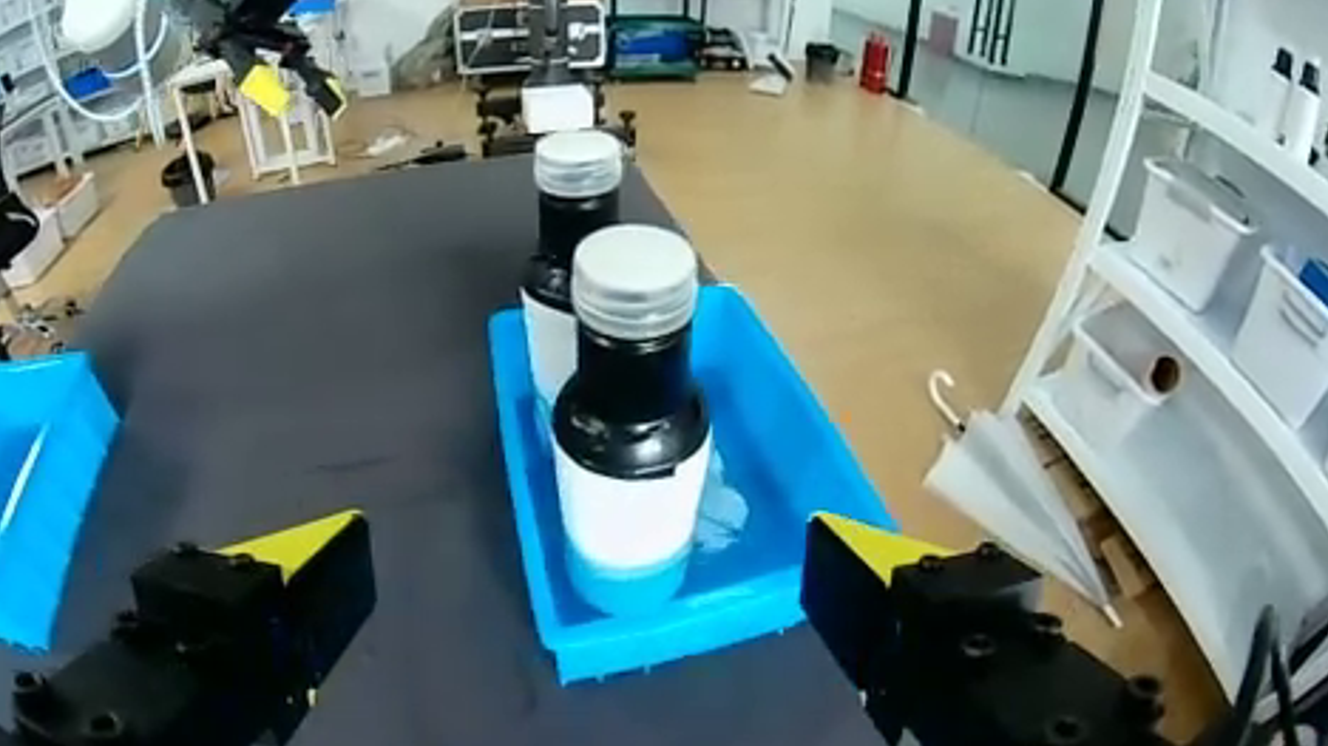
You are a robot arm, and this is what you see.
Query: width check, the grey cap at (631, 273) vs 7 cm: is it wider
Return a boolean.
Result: false
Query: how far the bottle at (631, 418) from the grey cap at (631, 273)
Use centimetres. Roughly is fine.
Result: 5 cm
